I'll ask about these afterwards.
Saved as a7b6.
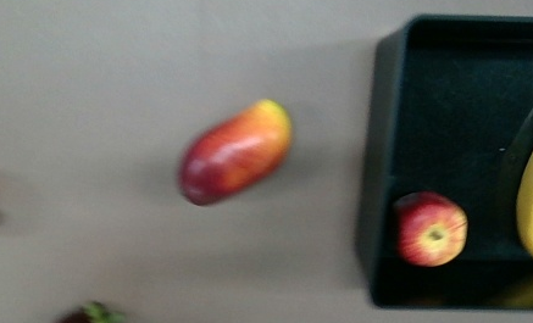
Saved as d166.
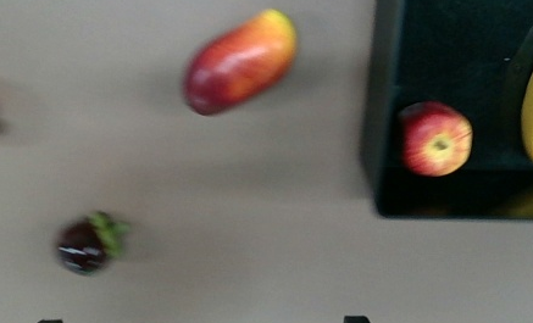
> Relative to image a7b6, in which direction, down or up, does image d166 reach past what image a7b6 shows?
down
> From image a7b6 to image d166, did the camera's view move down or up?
down
